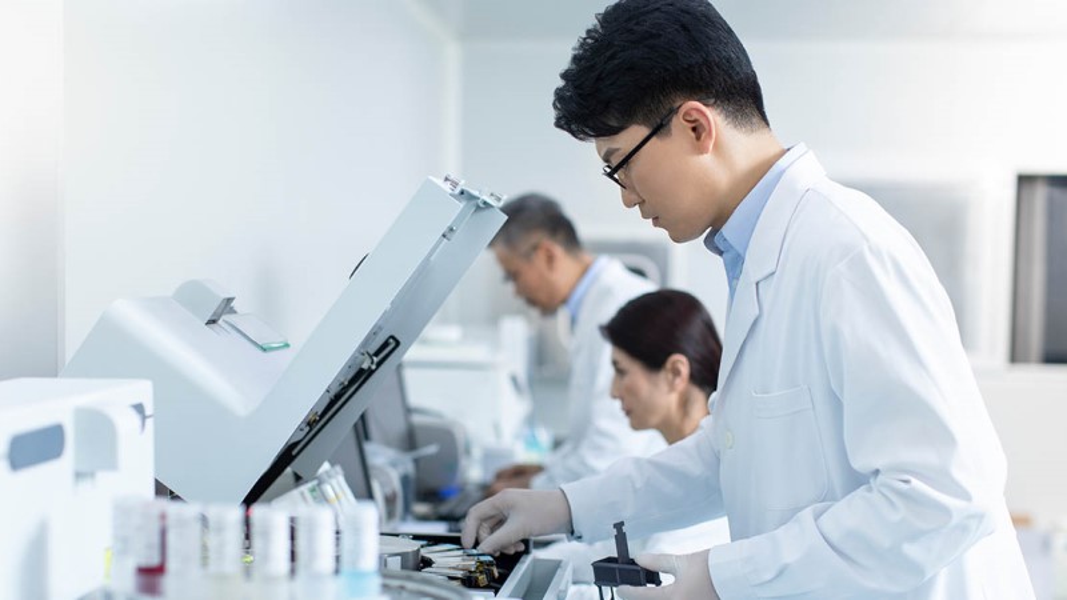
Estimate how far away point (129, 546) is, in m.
0.919
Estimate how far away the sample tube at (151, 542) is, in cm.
90.5
